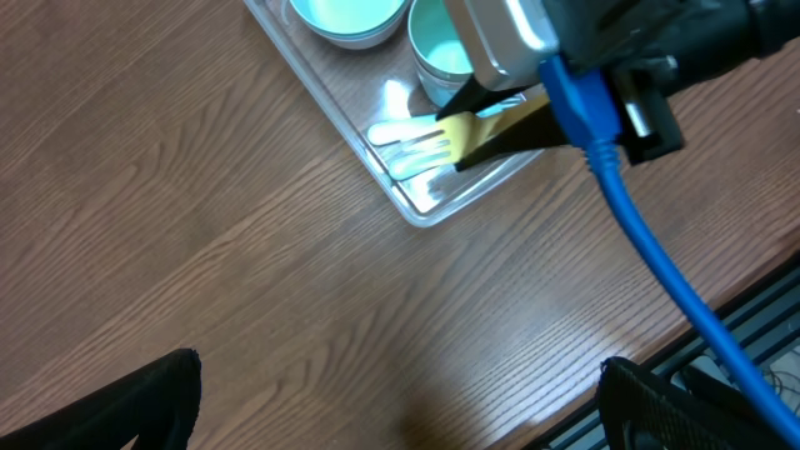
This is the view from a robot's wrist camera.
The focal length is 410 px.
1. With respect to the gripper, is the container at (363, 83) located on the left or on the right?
Left.
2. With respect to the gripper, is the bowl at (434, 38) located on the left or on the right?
Right.
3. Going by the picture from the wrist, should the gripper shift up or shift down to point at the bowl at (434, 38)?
Up.
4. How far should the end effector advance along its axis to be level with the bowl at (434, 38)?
About 31.8 centimetres.
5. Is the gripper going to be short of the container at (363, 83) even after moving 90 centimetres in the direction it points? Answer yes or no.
No.
